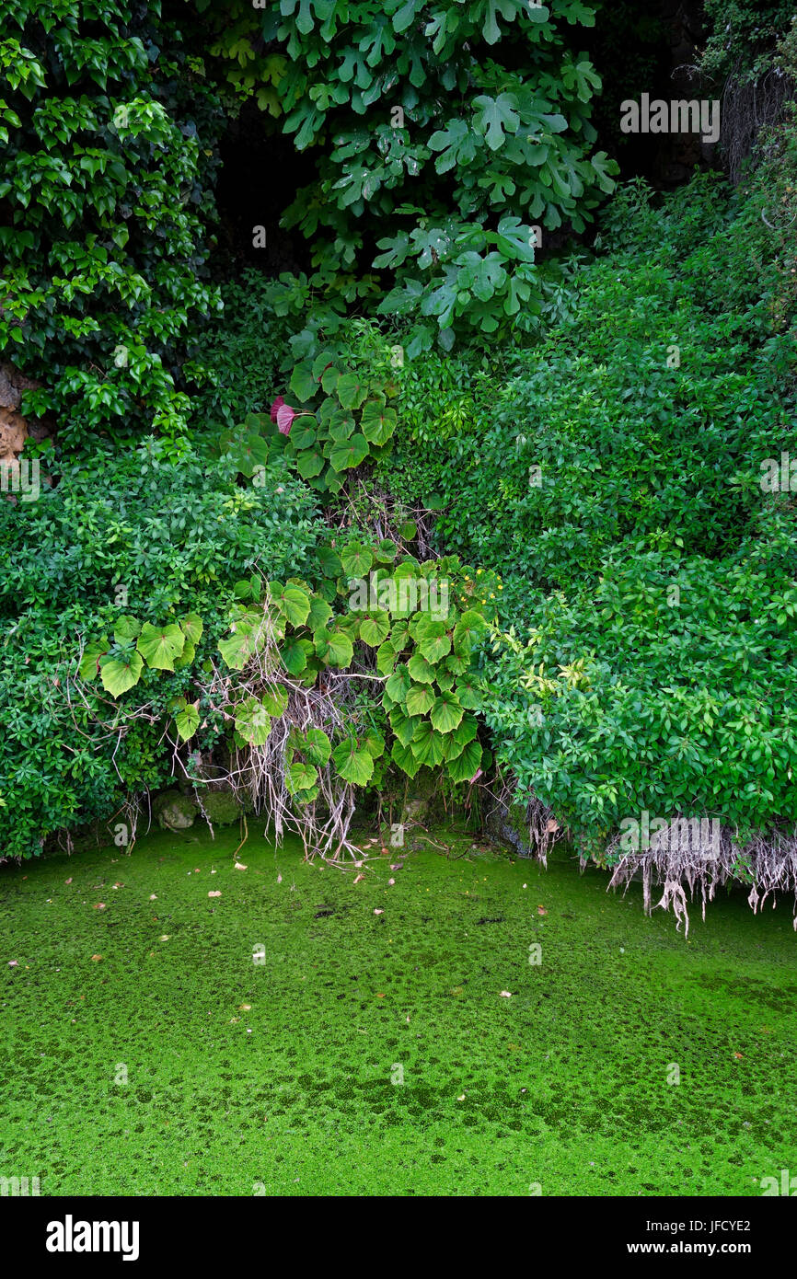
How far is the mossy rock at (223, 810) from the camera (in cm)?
360.9
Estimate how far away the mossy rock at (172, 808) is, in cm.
359.8
